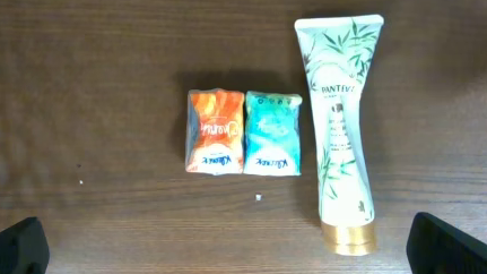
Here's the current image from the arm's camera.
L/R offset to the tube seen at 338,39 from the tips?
Right 95 millimeters.
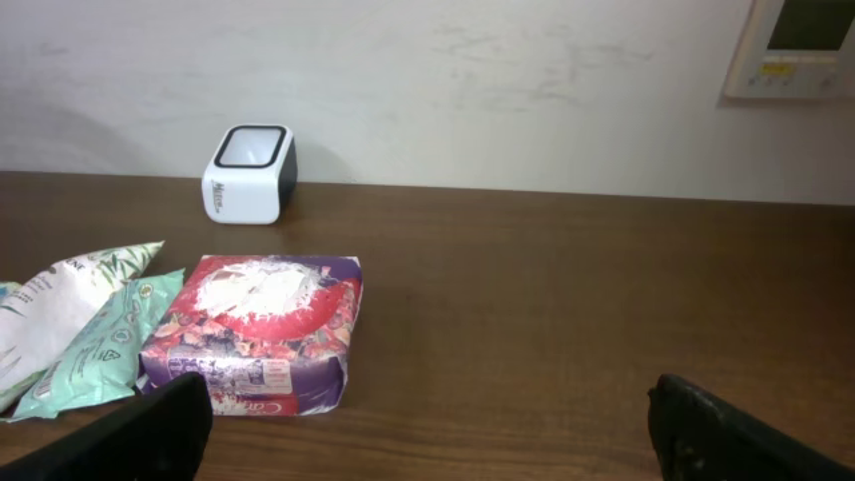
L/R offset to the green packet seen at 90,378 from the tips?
Left 213 millimeters.
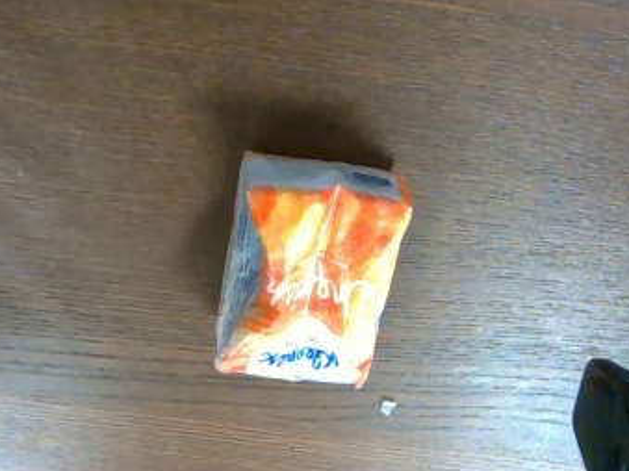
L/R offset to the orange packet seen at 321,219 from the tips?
Right 12 millimeters.
